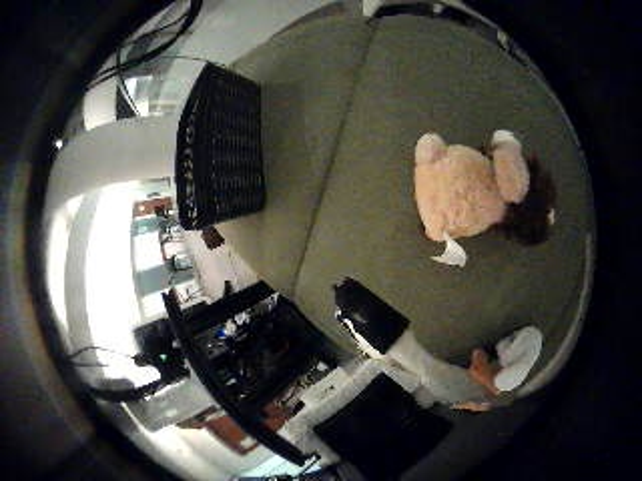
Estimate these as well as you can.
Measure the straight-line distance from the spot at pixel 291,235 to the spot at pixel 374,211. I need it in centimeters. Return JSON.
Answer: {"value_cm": 16.6}
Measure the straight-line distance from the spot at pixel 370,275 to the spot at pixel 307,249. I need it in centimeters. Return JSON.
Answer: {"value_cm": 12.3}
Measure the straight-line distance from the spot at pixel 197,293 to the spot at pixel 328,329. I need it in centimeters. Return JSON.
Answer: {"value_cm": 549.4}
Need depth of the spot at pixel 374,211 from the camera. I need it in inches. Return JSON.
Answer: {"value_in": 7.8}
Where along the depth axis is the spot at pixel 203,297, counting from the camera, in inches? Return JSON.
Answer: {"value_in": 121.1}
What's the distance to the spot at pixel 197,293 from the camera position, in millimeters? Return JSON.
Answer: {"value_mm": 3838}
